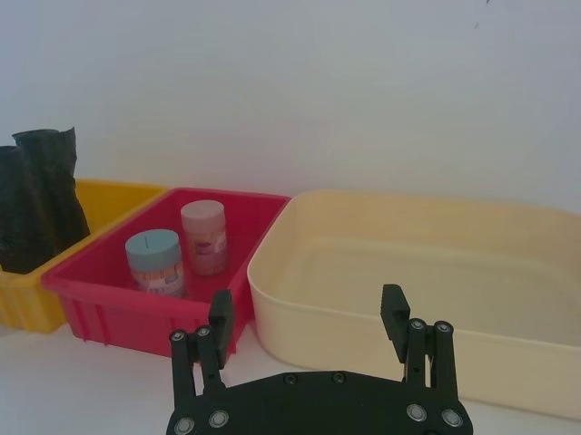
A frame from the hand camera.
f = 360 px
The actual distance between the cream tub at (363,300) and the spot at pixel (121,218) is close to 0.30 m.
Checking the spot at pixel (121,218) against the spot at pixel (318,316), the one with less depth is the spot at pixel (318,316).
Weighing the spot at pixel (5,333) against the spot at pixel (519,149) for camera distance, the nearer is the spot at pixel (5,333).
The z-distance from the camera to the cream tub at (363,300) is 0.40 m.
